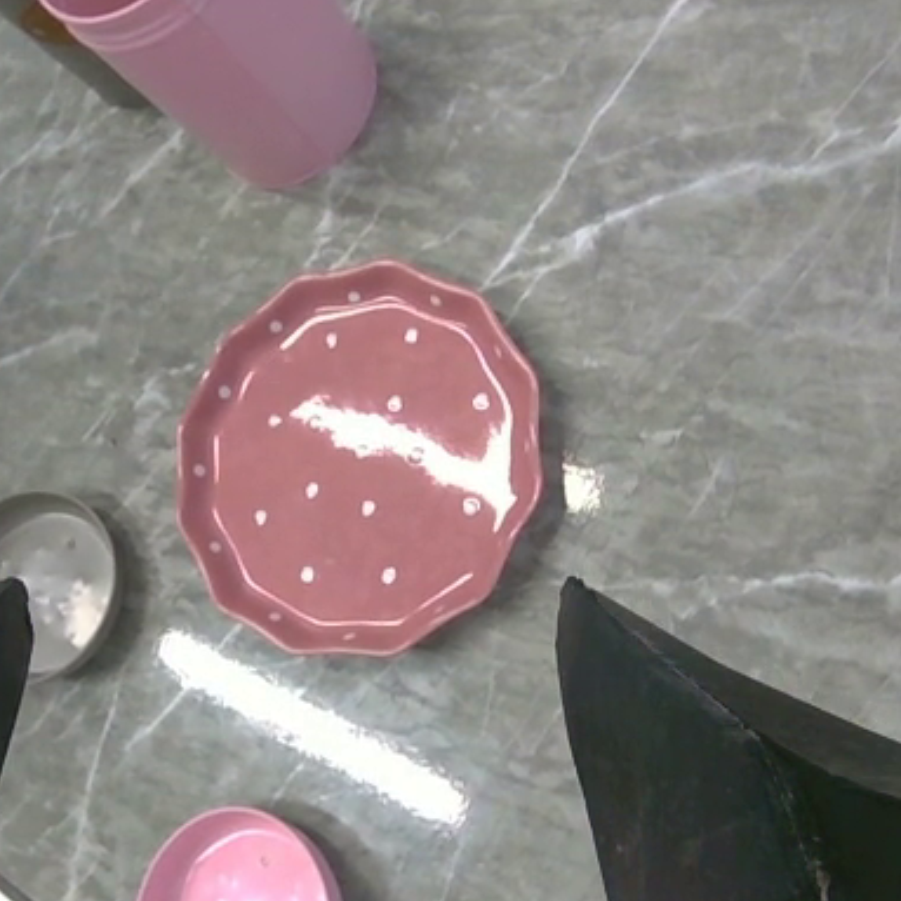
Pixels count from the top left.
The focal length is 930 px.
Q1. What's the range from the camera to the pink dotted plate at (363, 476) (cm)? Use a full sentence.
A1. The distance from the camera to the pink dotted plate at (363, 476) is 46 centimetres.

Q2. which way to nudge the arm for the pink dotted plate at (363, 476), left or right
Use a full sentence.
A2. From the hand's current position, the pink dotted plate at (363, 476) is to the right.

